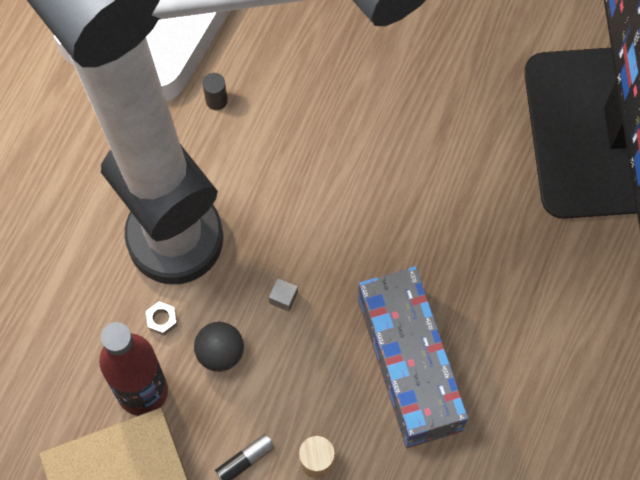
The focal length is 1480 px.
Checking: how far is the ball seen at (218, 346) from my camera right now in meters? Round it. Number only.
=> 1.7
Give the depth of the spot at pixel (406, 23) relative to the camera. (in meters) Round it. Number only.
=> 1.9
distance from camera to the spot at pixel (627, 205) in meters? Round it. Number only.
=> 1.8
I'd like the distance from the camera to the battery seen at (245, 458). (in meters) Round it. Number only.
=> 1.7
